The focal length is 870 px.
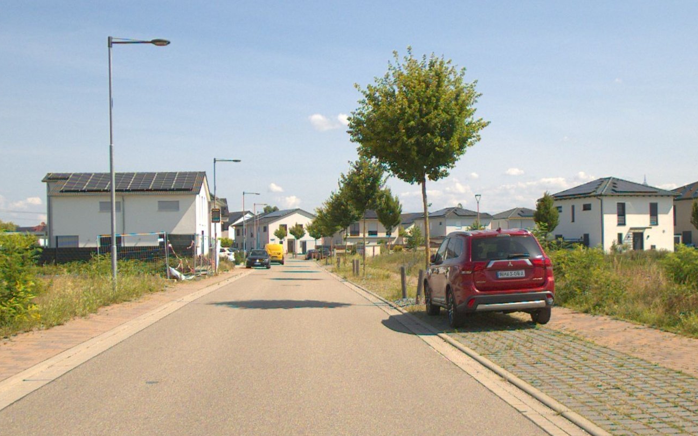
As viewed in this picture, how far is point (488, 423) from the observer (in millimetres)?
7430

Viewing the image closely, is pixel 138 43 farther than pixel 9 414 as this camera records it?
Yes

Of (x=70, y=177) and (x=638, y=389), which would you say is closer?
(x=638, y=389)

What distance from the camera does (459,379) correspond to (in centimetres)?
979

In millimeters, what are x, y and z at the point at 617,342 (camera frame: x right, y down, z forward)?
(3845, 1696, 12434)

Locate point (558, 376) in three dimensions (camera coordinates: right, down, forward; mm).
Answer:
(2361, 1700, 9773)

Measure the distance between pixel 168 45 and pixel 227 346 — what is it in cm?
1192

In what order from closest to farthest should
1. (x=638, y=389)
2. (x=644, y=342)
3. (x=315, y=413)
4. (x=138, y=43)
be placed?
(x=315, y=413) < (x=638, y=389) < (x=644, y=342) < (x=138, y=43)

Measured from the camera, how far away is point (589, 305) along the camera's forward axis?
17830mm

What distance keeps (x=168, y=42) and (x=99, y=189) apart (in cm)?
4781

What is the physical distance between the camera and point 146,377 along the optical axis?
9877 mm

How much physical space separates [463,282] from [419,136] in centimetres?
657

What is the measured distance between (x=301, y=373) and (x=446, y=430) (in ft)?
11.0

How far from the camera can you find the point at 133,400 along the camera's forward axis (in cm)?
844

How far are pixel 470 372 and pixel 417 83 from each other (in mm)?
11665

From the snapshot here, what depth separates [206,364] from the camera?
36.2ft

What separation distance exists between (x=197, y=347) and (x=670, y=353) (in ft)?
21.5

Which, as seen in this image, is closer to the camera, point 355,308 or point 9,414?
point 9,414

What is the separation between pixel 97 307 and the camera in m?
19.0

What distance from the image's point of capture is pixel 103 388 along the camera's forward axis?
29.7 ft

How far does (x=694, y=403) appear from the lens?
795cm

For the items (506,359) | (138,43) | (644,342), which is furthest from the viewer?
(138,43)

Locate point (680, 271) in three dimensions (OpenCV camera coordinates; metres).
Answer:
(6.47, 0.99, 16.97)
